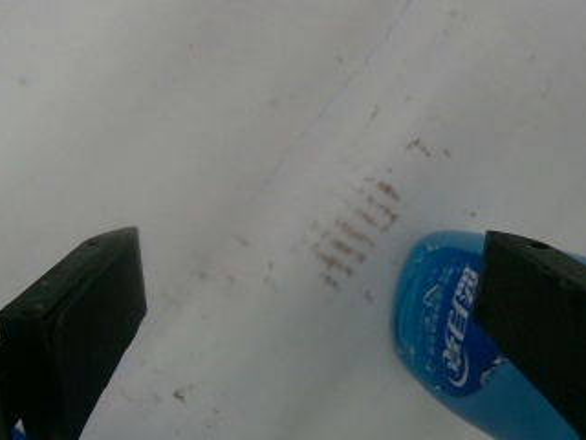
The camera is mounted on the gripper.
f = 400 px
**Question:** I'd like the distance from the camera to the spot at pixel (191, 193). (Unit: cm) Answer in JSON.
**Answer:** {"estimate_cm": 23.6}

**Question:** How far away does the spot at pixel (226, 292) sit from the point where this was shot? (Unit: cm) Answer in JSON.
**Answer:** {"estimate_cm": 24.1}

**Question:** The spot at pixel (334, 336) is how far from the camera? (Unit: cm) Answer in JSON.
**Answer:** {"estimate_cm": 25.0}

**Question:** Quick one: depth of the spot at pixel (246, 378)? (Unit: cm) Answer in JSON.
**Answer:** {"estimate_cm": 24.6}

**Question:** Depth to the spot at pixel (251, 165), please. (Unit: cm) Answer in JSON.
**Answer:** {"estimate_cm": 23.9}

